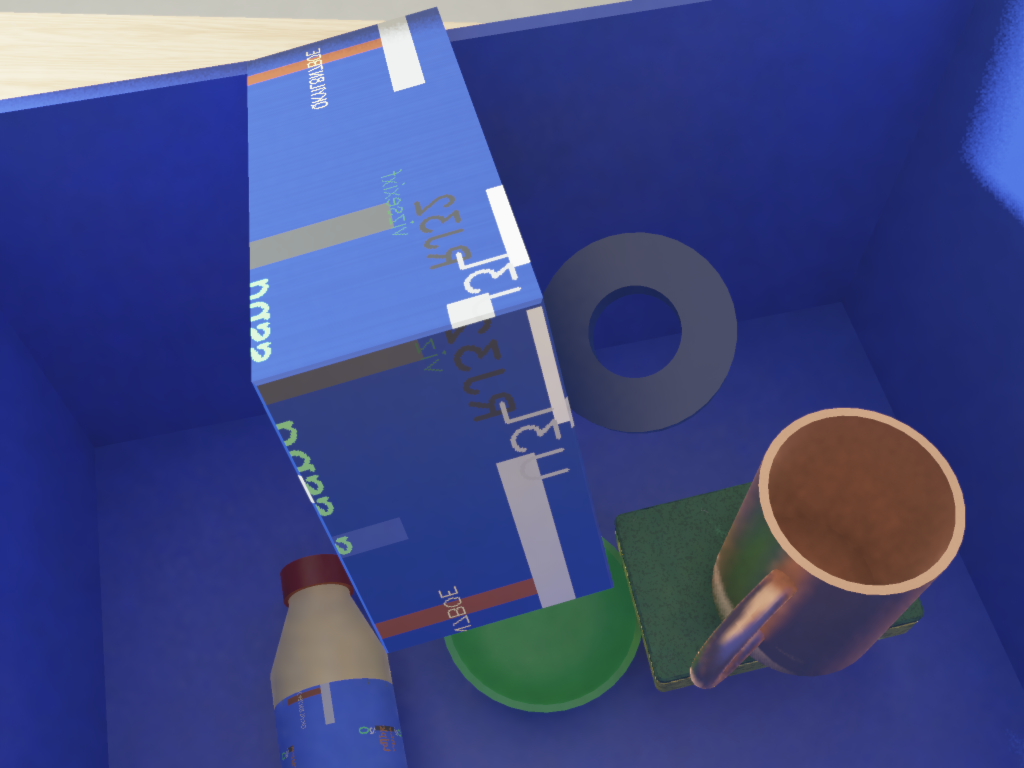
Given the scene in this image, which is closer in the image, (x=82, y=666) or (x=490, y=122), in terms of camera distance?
(x=490, y=122)

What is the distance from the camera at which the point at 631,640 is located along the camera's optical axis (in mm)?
468

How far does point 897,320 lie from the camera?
0.531 metres

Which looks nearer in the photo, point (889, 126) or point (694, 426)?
point (889, 126)

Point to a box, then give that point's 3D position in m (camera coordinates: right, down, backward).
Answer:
(409,338), at (-0.022, -0.010, -0.243)

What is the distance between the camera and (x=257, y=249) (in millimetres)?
283

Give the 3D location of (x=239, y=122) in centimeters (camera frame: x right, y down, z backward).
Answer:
(-9.5, -9.1, -38.7)

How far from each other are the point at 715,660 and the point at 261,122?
0.718 ft

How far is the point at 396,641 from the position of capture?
30.8cm

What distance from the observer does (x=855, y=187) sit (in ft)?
1.654

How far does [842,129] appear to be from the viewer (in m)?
0.467

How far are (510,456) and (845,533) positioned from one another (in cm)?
21.6

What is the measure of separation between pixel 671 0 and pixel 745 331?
22.7cm

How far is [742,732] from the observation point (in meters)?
0.473

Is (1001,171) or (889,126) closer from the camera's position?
(1001,171)

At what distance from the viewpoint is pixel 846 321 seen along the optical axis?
22.92 inches

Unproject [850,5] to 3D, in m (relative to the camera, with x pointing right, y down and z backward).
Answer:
(0.124, -0.138, -0.407)

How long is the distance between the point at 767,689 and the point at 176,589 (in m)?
0.267
